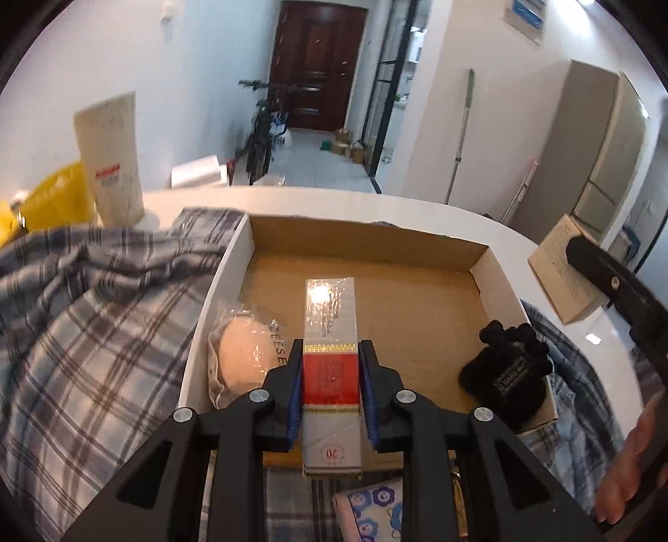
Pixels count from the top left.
Q1. which is nearer, pixel (x=176, y=338) or pixel (x=178, y=417)
A1. Pixel (x=178, y=417).

Q2. At what distance from the camera does pixel (x=401, y=192) appear?
A2. 141.5 cm.

Q3. Compare the depth of pixel (x=334, y=146) and pixel (x=455, y=440); which is closer to the camera?
A3. Pixel (x=455, y=440).

Q4. Which is nearer in depth, pixel (x=371, y=165) or pixel (x=252, y=425)?
A4. Pixel (x=252, y=425).

